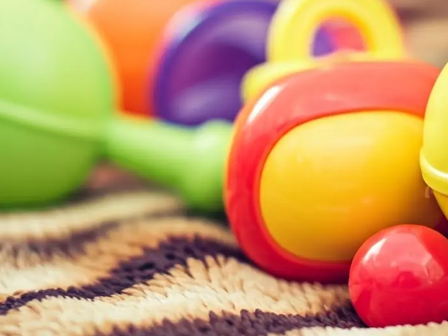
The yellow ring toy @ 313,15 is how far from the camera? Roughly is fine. Around 29 centimetres
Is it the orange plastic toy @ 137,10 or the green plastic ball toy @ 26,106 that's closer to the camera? The green plastic ball toy
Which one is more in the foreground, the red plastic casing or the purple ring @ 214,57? The red plastic casing
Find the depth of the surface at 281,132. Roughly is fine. Around 25 centimetres
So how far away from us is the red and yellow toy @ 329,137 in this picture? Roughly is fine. Around 24 centimetres
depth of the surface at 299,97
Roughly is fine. Around 25 centimetres
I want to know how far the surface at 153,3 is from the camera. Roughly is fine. Around 35 centimetres
